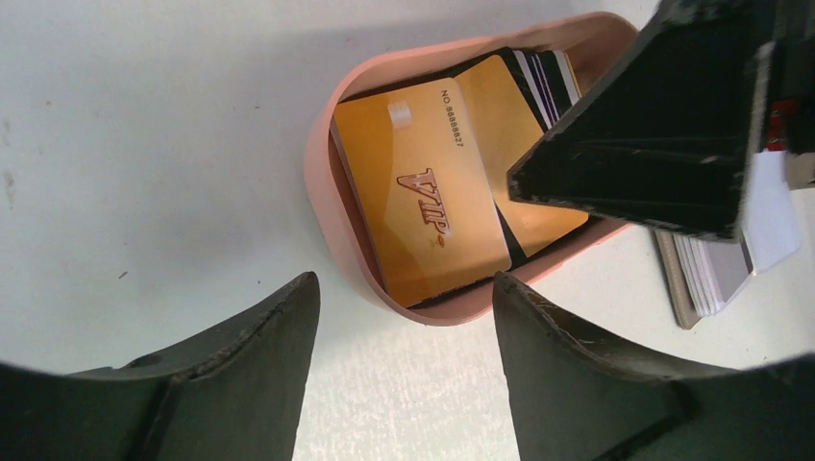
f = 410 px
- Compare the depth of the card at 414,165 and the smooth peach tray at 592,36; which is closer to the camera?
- The card.
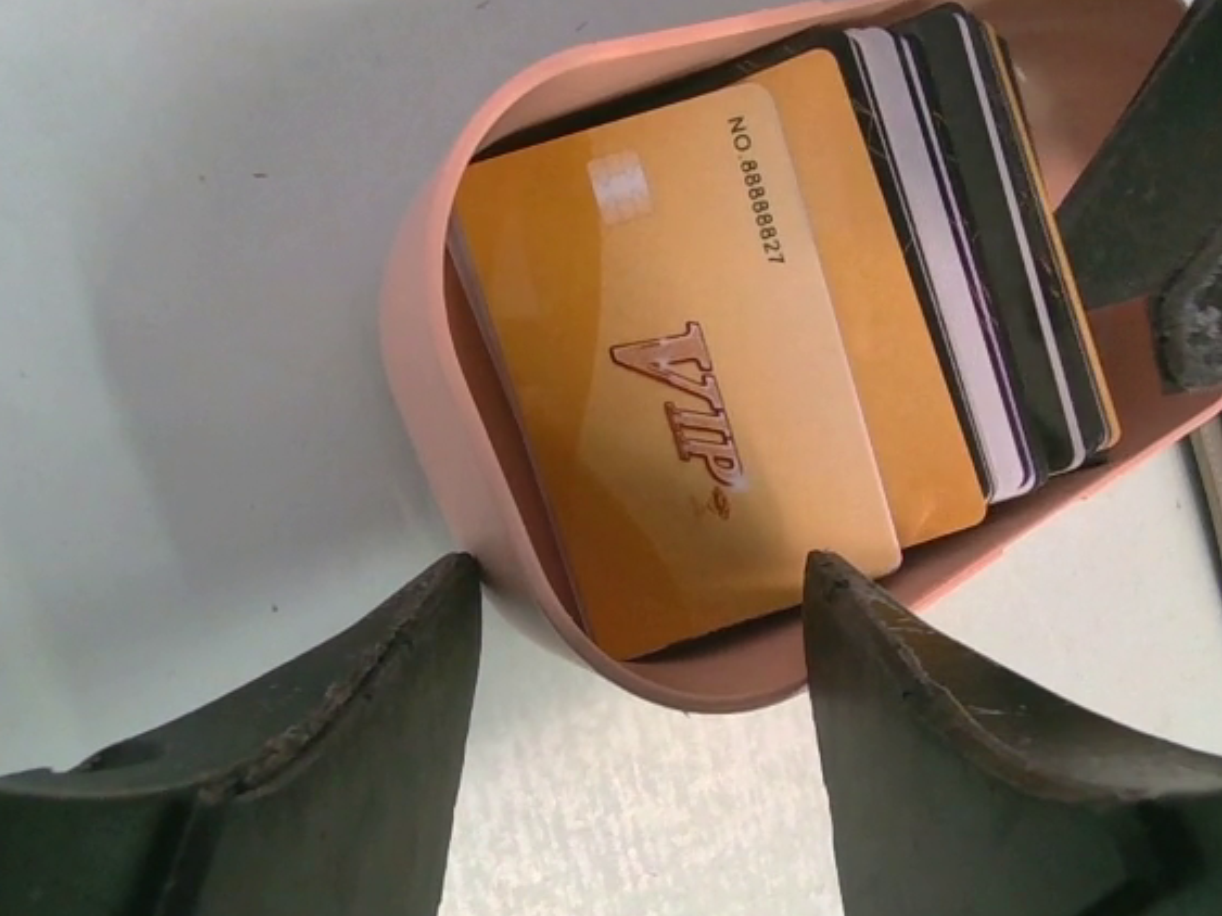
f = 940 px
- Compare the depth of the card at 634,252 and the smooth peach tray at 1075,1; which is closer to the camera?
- The card.
